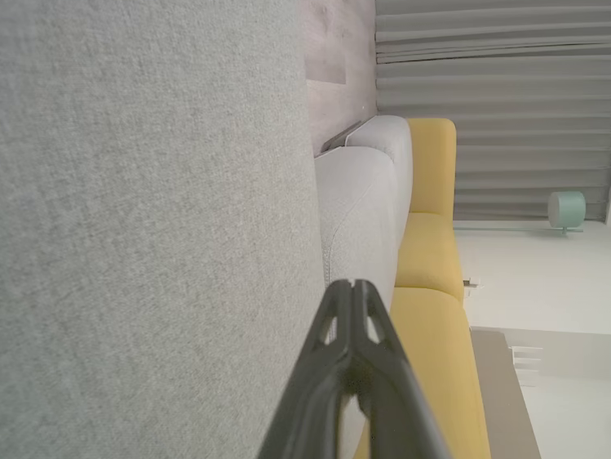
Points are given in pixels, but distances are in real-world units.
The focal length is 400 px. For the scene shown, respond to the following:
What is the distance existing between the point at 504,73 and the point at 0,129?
355.5 centimetres

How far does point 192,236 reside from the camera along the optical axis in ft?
0.64

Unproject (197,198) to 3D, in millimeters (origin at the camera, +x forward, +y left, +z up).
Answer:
(200, 51, 14)

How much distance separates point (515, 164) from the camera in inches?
125.20

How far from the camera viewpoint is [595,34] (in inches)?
106.90

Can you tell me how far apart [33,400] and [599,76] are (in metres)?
3.71

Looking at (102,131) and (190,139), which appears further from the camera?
(190,139)

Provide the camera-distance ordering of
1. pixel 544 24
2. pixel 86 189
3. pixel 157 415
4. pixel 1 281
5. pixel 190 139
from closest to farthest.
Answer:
1. pixel 1 281
2. pixel 86 189
3. pixel 157 415
4. pixel 190 139
5. pixel 544 24

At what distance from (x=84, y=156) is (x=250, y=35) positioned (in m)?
0.17

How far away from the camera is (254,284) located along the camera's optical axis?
0.26 m

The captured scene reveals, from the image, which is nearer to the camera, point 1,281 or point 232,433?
point 1,281

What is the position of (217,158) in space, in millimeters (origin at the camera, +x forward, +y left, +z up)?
(221, 46, 37)

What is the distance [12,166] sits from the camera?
11.6 centimetres

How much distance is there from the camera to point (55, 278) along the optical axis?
0.13 metres

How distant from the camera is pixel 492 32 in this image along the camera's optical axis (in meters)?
2.98

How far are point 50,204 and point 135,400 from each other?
7.8 centimetres

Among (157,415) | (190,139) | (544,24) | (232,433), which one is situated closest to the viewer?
(157,415)

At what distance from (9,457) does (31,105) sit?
98mm

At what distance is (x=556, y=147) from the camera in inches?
120.69

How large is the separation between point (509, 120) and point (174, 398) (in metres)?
3.52

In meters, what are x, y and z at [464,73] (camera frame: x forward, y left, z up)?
(3.104, -1.251, 1.228)

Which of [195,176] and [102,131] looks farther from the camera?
[195,176]

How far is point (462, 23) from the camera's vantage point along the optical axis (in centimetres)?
300.9
